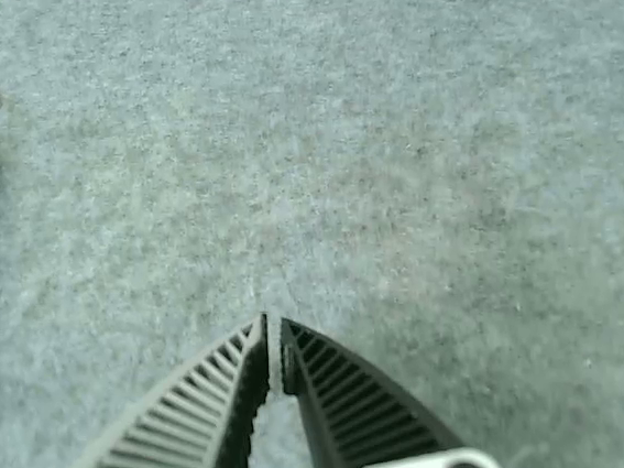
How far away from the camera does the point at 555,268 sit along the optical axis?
18.2cm

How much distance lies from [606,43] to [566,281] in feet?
0.395

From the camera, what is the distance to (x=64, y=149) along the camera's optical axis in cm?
23.9

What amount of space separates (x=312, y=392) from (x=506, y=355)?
0.314 ft

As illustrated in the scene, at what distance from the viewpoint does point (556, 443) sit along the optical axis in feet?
0.501

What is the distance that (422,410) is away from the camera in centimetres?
9.0

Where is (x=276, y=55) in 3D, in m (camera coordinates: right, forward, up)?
(-0.018, 0.255, 0.091)

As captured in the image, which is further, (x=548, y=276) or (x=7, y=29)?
(x=7, y=29)

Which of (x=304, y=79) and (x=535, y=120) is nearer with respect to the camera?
(x=535, y=120)

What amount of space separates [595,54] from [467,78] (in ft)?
0.184

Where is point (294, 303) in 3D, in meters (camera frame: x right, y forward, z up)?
(-0.007, 0.185, -0.026)

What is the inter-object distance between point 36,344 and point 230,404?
130 millimetres

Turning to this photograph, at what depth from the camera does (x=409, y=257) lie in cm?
19.0

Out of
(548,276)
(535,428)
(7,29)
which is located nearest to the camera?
(535,428)

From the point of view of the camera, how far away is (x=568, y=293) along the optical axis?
0.177 metres

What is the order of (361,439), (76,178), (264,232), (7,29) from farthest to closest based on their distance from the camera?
(7,29)
(76,178)
(264,232)
(361,439)

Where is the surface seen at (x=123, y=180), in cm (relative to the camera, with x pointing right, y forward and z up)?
(-8.5, 22.5, 2.4)

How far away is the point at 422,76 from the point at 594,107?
0.075m

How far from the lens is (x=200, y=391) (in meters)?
0.096

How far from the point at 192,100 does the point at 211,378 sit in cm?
17.6

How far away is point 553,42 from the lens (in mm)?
232

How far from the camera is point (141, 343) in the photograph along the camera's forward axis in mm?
183
